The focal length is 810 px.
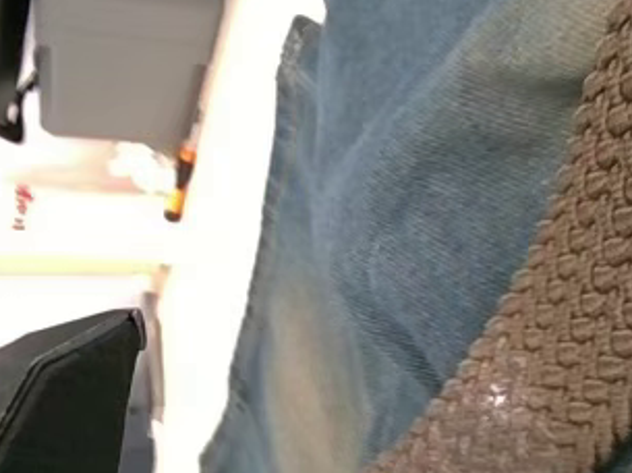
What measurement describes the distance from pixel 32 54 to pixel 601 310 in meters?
0.725

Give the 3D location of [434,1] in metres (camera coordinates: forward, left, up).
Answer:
(0.189, -0.028, 0.054)

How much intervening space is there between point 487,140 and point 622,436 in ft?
0.182

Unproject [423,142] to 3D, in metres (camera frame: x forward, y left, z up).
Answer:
(0.148, -0.020, 0.017)

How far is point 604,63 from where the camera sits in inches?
3.97

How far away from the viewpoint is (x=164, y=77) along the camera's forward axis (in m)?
0.696

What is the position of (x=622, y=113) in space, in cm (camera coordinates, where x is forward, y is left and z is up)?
(9.8, -3.8, 1.5)

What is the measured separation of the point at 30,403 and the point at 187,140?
725mm

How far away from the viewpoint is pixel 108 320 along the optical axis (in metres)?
0.094

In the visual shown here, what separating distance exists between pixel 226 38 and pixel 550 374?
0.582 metres

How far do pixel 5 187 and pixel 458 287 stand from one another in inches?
27.58

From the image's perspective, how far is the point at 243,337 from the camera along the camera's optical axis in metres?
0.403

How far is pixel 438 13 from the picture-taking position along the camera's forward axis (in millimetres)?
185

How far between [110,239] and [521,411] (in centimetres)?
70.7

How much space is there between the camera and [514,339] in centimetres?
11.6

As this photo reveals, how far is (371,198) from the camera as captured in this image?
0.589ft

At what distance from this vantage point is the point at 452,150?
0.142 metres

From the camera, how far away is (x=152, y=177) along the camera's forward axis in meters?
0.795
